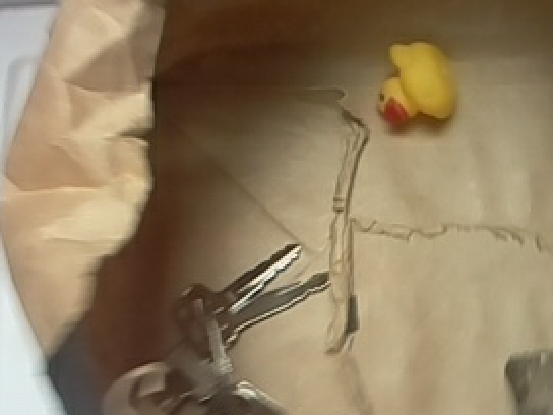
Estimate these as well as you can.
<question>Along the viewing direction, how far away is the surface at (348, 74)? Give it in centimetres.</question>
<answer>approx. 28.9 centimeters</answer>
<question>If I'm looking through this camera, how far away is the surface at (417, 271)? Give it in centimetres.</question>
<answer>approx. 26.6 centimeters</answer>
<question>How far back from the lens is the surface at (188, 53)? Give it in centimetres.</question>
<answer>approx. 28.7 centimeters</answer>
<question>Is it the surface at (133, 78) or the surface at (399, 393) that's closer to the camera?</question>
<answer>the surface at (133, 78)</answer>
<question>If you stretched a string from the surface at (188, 53) straight to the surface at (399, 393), how long would it be? Give it in centimetres.</question>
<answer>approx. 16.3 centimeters</answer>
